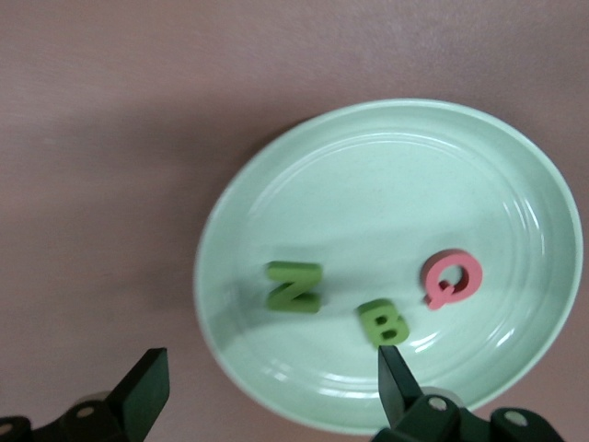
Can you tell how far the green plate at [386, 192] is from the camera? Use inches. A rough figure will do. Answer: approx. 7 inches
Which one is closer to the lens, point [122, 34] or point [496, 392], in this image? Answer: point [122, 34]
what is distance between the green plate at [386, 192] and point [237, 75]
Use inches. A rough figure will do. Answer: approx. 4 inches
